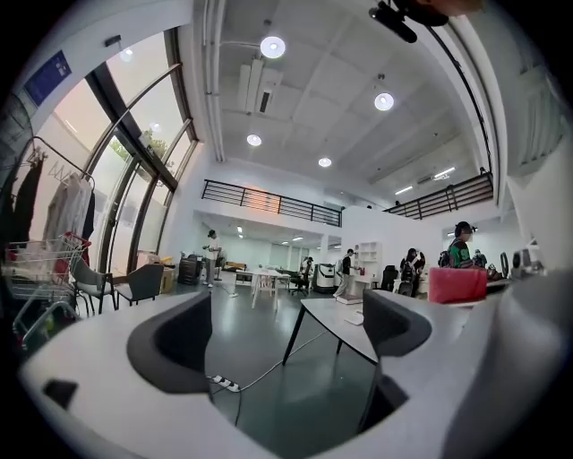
As seen in the photo, which lies farther from the camera: point (378, 243) or point (280, 139)?
Point (280, 139) is the farther one.
Which is farther from the spot the photo was taken from, point (221, 292) or point (286, 252)?
Point (286, 252) lies farther out.
How far is point (190, 166) located from point (215, 155)?
The distance is about 134 cm.
Compute the depth of point (190, 166) in camera coordinates.
Around 343 cm.
Range to point (344, 213)?
592 cm or so.
What's the camera's distance to point (215, 155)?
443 cm or so.
